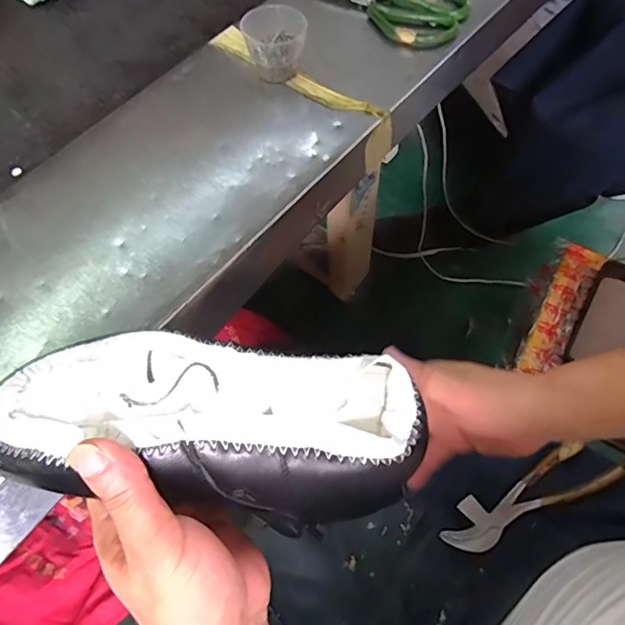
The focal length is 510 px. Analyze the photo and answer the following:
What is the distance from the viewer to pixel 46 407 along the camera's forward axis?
0.864 ft

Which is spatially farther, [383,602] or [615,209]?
[615,209]

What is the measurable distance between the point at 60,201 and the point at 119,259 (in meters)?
0.088

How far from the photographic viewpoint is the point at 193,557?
0.232 metres

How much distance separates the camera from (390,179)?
1.251 meters

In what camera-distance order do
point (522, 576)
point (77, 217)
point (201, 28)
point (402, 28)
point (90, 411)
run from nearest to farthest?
point (90, 411) < point (522, 576) < point (77, 217) < point (402, 28) < point (201, 28)

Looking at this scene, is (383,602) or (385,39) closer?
(383,602)

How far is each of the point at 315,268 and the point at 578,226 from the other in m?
0.612

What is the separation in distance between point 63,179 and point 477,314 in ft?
2.865

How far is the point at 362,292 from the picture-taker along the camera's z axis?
3.738 ft

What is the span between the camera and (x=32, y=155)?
0.545m

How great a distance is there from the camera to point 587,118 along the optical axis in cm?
76.6

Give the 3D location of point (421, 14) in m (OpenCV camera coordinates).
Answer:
(0.120, -0.328, 0.559)

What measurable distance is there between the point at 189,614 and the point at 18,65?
0.653m

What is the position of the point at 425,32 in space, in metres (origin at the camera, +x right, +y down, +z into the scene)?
(0.120, -0.297, 0.539)

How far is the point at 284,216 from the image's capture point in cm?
46.1

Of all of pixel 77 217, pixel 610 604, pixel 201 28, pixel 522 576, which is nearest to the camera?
pixel 610 604

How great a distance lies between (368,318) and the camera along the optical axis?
1135 mm

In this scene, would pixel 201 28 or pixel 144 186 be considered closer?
pixel 144 186

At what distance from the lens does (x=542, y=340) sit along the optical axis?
63.5 centimetres

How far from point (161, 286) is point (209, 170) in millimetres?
126

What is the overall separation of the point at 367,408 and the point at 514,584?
0.234 metres

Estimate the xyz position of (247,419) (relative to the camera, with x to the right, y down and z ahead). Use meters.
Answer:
(-0.034, 0.056, 0.267)
